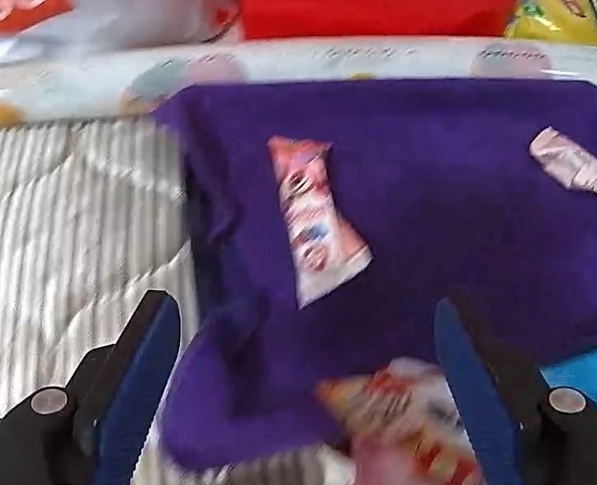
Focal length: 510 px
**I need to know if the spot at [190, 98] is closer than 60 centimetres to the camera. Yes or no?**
yes

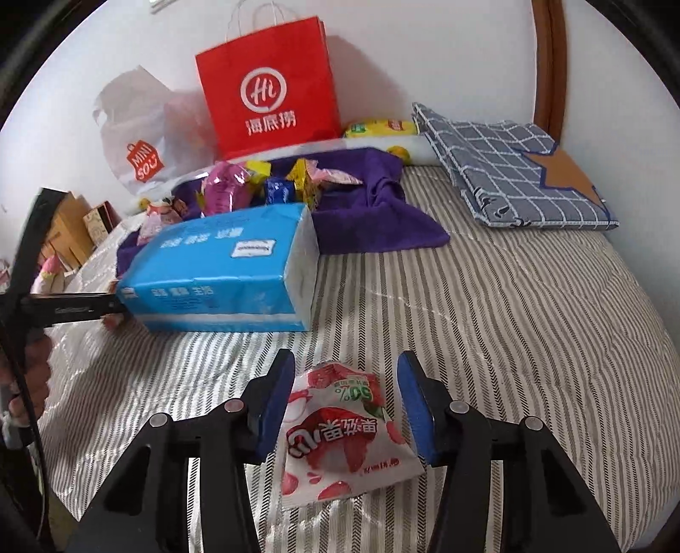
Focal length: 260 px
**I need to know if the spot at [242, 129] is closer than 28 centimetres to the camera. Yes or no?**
no

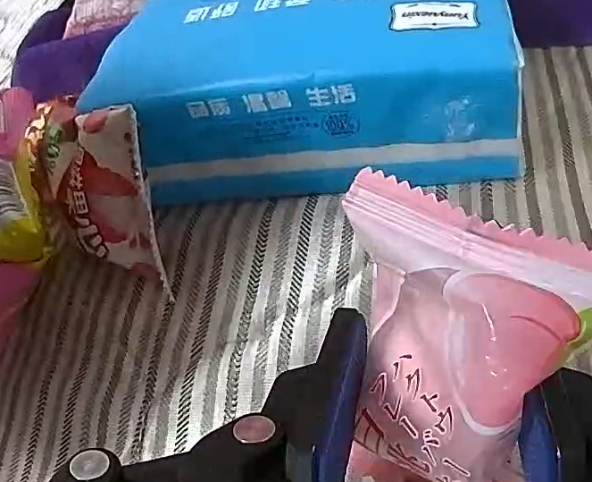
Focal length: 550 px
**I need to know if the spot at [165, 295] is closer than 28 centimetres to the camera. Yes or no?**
yes

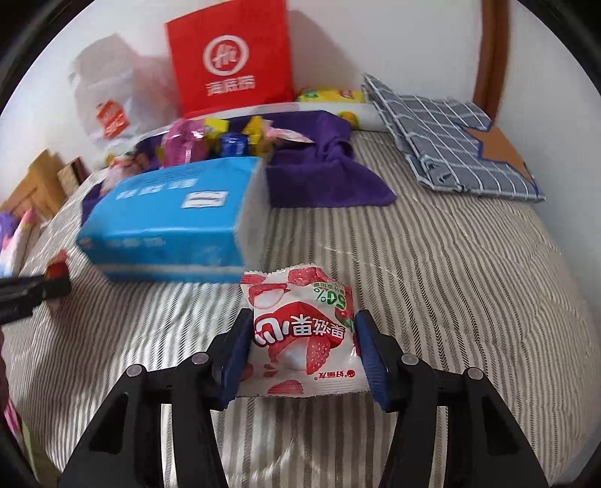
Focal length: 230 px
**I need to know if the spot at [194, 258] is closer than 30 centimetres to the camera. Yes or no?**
yes

